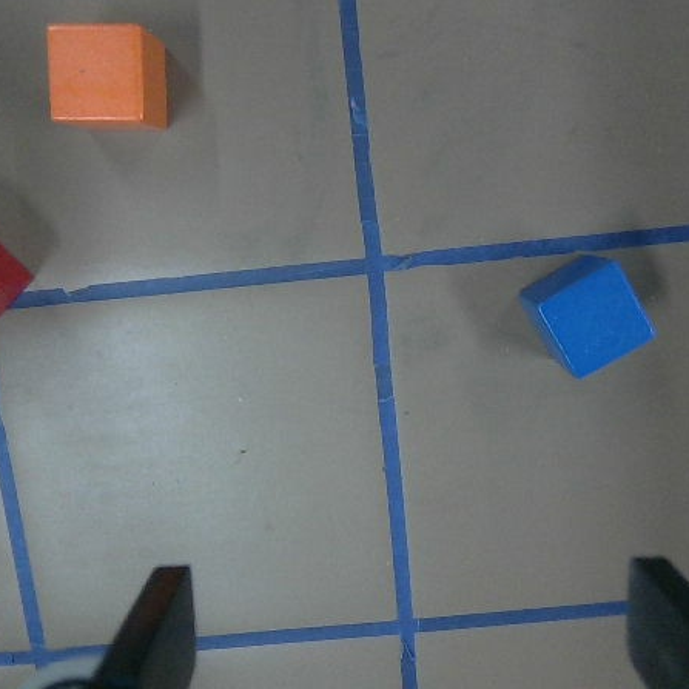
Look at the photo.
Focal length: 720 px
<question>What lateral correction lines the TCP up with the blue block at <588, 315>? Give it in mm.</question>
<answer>right by 114 mm</answer>
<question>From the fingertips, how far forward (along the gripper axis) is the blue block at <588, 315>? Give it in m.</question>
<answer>0.231 m</answer>
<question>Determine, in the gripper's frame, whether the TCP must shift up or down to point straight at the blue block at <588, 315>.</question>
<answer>up</answer>
